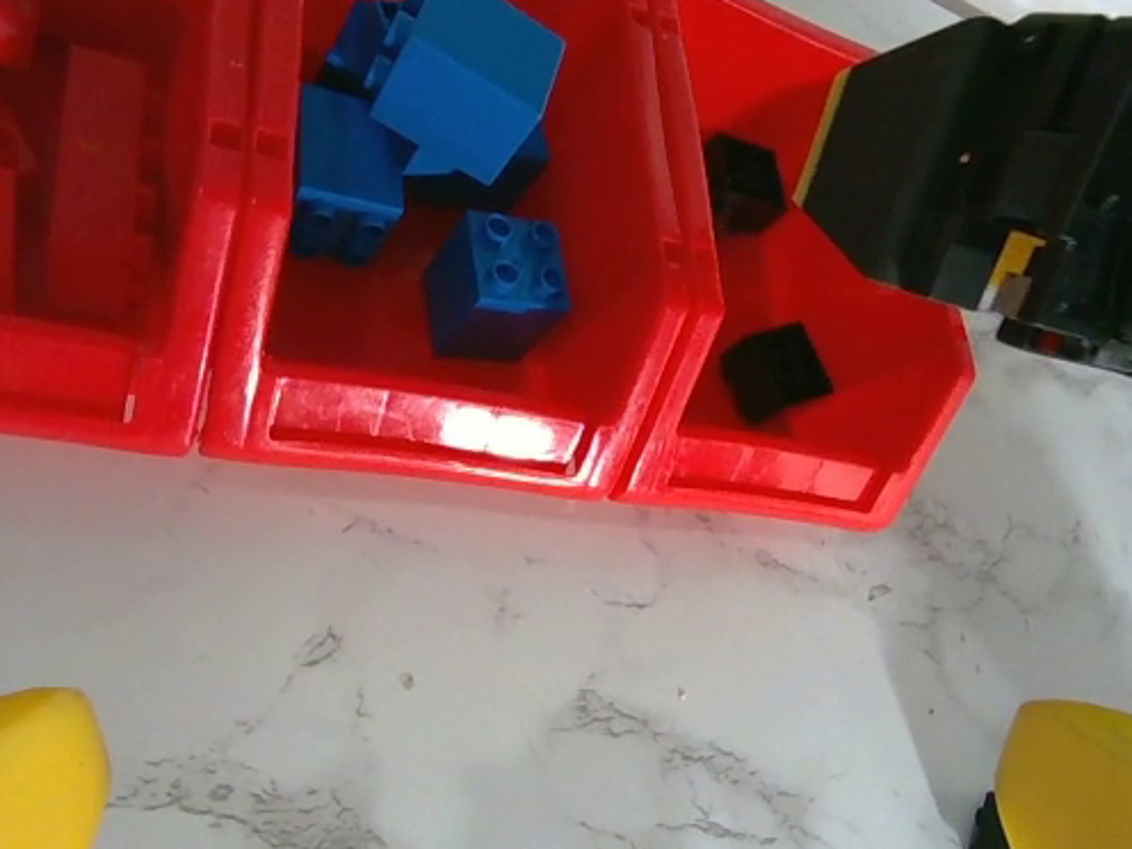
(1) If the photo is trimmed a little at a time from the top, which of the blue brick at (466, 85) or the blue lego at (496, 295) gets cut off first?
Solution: the blue brick
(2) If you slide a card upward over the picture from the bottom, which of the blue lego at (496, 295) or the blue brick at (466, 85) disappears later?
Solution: the blue brick
